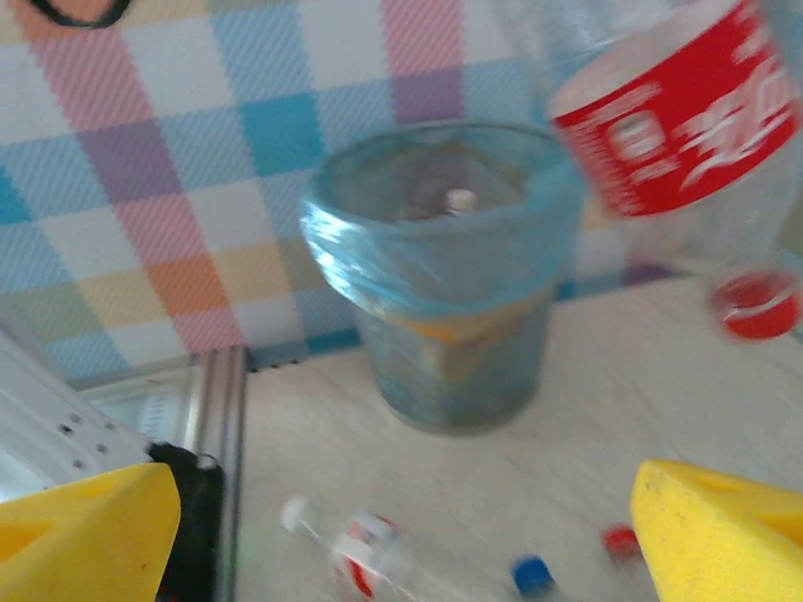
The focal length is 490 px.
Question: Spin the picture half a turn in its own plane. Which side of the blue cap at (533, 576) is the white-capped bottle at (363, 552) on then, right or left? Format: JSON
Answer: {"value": "right"}

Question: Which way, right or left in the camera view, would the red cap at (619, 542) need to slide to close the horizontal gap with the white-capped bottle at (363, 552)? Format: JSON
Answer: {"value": "left"}

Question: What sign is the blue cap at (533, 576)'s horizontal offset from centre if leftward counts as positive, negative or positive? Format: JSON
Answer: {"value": "negative"}

